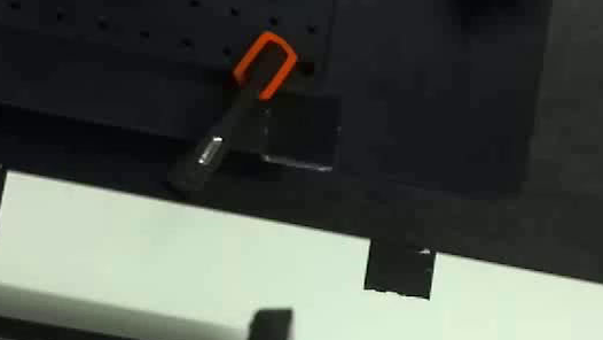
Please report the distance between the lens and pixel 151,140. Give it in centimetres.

54.3cm, roughly.

